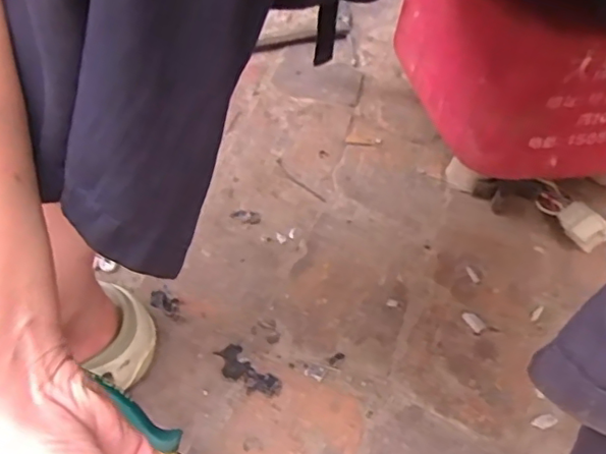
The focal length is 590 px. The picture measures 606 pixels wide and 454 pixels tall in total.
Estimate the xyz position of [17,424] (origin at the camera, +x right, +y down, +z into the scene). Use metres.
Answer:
(-0.106, 0.073, 0.210)

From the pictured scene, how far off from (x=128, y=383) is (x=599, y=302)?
0.342m

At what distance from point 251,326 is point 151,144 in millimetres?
277

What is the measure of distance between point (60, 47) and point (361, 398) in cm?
34.6

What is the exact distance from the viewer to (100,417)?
0.244m

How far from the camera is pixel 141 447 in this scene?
267 millimetres

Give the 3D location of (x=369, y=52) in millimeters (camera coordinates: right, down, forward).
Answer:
(89, -241, 821)

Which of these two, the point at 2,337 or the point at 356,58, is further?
the point at 356,58

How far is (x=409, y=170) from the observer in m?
0.650

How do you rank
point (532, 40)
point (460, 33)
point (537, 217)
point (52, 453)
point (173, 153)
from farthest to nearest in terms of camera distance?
point (537, 217) > point (460, 33) > point (532, 40) > point (173, 153) > point (52, 453)

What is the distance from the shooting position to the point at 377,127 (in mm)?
694

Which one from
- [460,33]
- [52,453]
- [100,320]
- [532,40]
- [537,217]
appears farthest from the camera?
[537,217]

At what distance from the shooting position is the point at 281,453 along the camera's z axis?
0.432 metres

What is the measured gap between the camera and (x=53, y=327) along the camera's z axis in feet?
0.807

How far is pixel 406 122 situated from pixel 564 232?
0.211 m

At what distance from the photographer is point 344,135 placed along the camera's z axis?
0.683m

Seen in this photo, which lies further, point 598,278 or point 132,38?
point 598,278

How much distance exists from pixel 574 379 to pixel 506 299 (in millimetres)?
340

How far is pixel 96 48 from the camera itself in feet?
0.750

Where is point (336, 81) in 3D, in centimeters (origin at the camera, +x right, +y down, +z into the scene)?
(4.0, -17.9, 73.3)

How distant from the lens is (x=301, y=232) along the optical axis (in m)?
0.581

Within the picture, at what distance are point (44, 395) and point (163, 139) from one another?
0.383ft

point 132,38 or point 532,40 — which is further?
point 532,40
